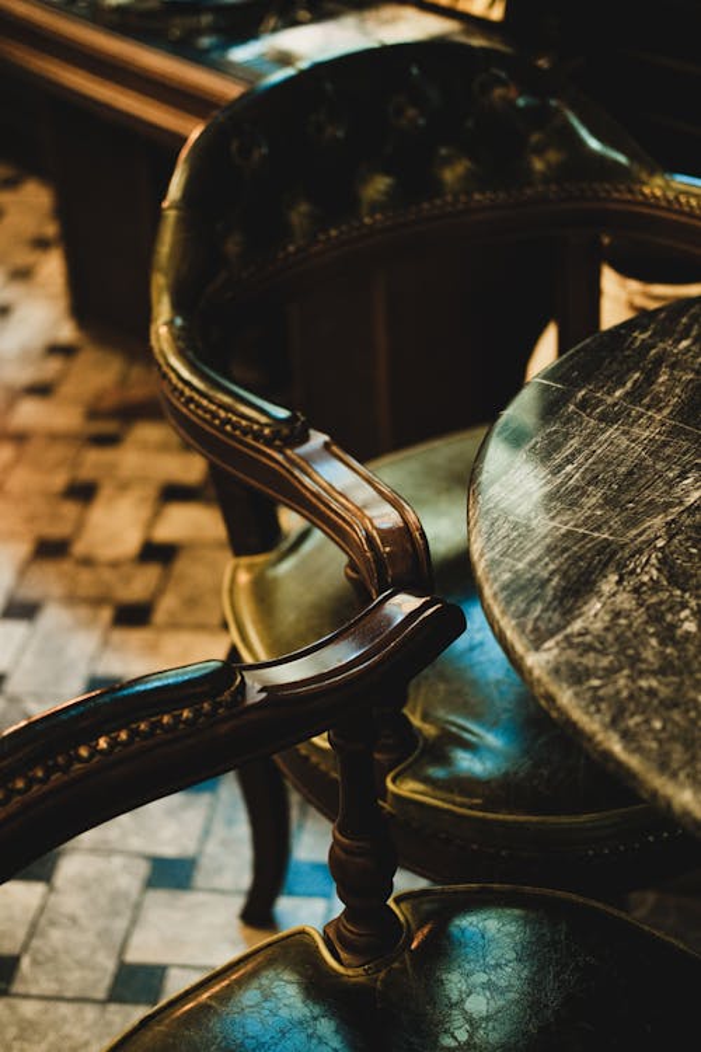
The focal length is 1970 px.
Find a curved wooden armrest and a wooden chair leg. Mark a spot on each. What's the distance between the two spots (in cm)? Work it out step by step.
Curved wooden armrest: pixel (293, 467), depth ≈ 171.5 cm
Wooden chair leg: pixel (265, 838), depth ≈ 212.9 cm
Offset in the image plane ≈ 39.0 cm
Depth offset = 212.9 - 171.5 = 41.4 cm
Straight-line distance = √(offset in the image plane² + depth offset²) = √(39.0² + 41.4²) = 56.9 cm
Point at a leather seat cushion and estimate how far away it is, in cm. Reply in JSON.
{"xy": [447, 693], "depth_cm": 181.0}
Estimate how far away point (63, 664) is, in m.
2.67
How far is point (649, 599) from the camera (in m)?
1.45
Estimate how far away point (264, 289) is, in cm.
202.1
